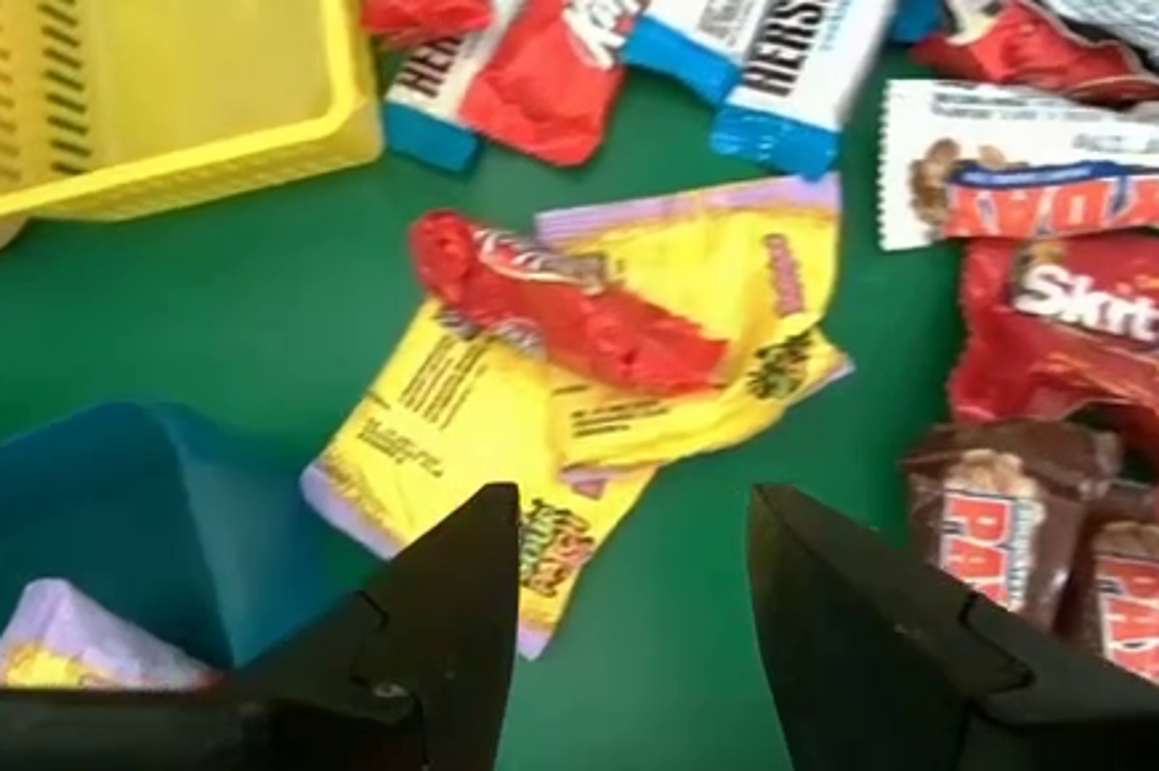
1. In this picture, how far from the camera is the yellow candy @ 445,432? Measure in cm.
About 23 cm.
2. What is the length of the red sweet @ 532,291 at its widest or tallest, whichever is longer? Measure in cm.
About 9 cm.
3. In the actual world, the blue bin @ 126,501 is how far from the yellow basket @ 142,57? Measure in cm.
About 14 cm.
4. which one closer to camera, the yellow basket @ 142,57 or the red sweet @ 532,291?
The red sweet.
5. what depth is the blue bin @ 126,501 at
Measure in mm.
About 251 mm.
